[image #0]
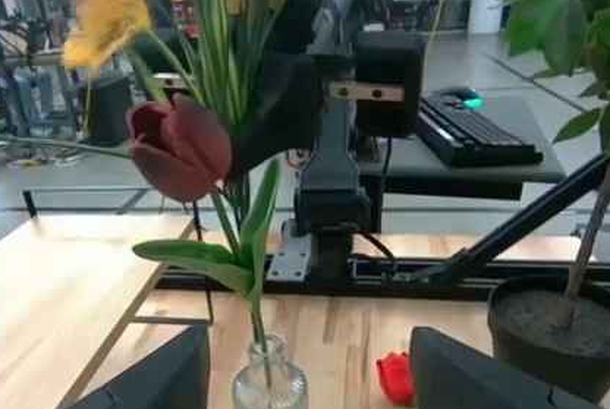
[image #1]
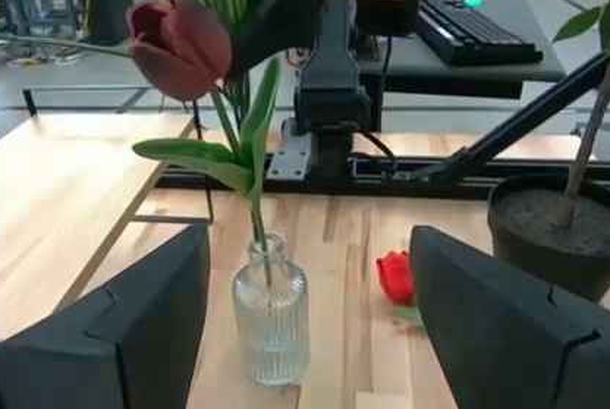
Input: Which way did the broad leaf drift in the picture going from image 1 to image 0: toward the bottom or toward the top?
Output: Toward the bottom
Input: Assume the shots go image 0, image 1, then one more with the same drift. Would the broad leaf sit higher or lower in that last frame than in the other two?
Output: Higher
